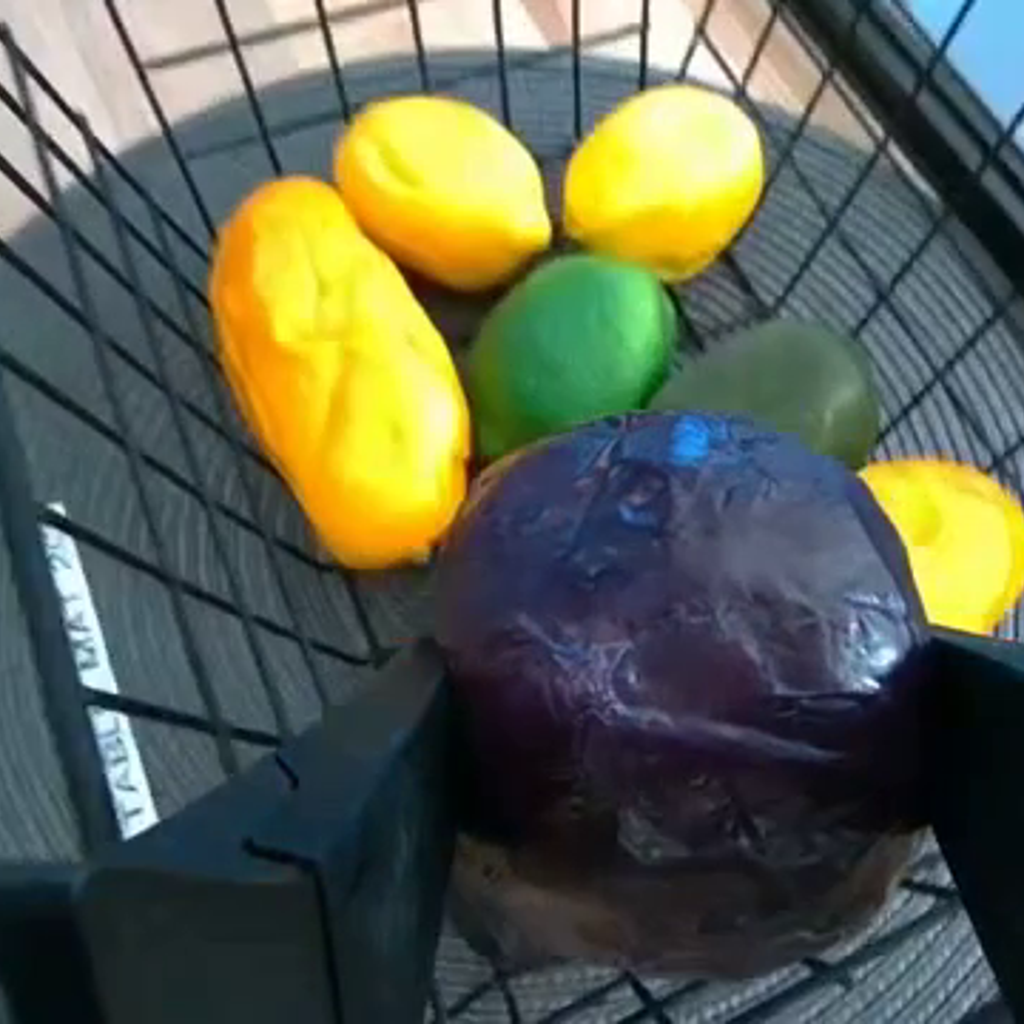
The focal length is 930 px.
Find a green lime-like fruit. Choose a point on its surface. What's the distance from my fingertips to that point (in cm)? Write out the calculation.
Where the fingertips would meet: at (680, 671), depth ≈ 10.9 cm
Green lime-like fruit: at (576, 337), depth ≈ 24.1 cm
Forward = object depth - fingertip depth = 24.1 - 10.9 = 13.2 cm
Right of the fingertips ≈ -1.4 cm
Down from the fingertips ≈ -6.4 cm
Total distance = sqrt(forward^2 + right^2 + down^2) = sqrt(13.2^2 + (-1.4)^2 + (-6.4)^2) = 14.7 cm
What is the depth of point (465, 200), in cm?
26.0
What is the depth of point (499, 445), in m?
0.25
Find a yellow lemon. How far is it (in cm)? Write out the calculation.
Pixel: (664, 174)
Edge pixels: (585, 142), (753, 212)
Size in the image = sqrt((753 - 585)^2 + (212 - 142)^2) = 182 px
Real size ≈ 5.5 cm
Depth = focal length * real size / size in the image = 930 * 5.5 / 182 = 28.1 cm
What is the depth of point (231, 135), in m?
0.32
